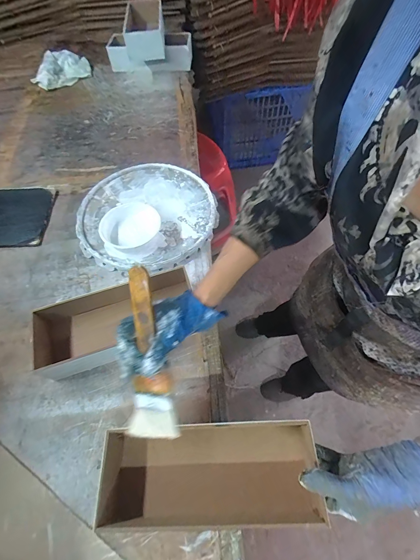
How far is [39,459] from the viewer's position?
39.7cm

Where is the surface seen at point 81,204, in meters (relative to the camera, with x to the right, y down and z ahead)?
(-0.288, -0.170, 0.616)

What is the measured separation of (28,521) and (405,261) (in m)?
0.527

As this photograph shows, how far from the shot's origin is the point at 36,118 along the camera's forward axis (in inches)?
32.44

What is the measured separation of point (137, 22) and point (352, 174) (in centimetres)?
108.0

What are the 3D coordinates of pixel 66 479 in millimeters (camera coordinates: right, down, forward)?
(-200, 278, 385)

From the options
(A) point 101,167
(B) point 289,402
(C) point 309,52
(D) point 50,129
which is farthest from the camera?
(C) point 309,52

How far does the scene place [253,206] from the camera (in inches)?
14.26

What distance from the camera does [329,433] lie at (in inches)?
40.88

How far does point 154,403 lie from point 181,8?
1.470m

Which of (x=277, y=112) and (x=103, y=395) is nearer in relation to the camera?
(x=103, y=395)

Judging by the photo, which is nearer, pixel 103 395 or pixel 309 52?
pixel 103 395

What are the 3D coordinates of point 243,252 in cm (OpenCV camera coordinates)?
(4.5, -3.7, 36.5)

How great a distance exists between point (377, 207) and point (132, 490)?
436 millimetres

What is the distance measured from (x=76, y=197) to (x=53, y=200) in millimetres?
54

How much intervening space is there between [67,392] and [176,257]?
296 millimetres

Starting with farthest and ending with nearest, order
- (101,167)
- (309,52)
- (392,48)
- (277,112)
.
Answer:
(277,112)
(309,52)
(101,167)
(392,48)

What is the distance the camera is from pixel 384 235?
7.52 inches

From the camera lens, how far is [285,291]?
4.248ft

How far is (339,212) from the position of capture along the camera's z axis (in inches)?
9.06

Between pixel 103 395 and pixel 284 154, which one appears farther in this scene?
pixel 103 395

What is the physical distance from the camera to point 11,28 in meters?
1.072

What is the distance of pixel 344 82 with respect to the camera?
0.652ft
